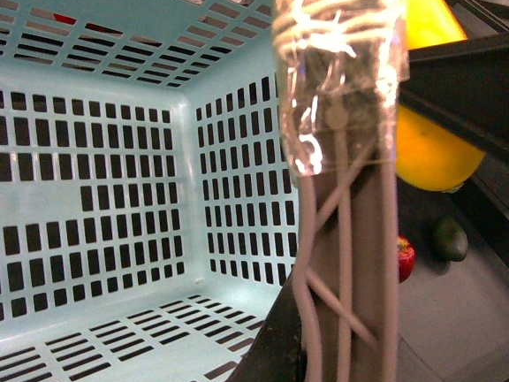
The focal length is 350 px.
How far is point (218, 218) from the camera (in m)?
0.315
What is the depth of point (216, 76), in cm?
28.8
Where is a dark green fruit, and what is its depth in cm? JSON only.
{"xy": [451, 244], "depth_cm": 68.6}
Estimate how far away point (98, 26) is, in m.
0.206
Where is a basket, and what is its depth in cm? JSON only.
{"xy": [148, 195], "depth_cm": 31.5}
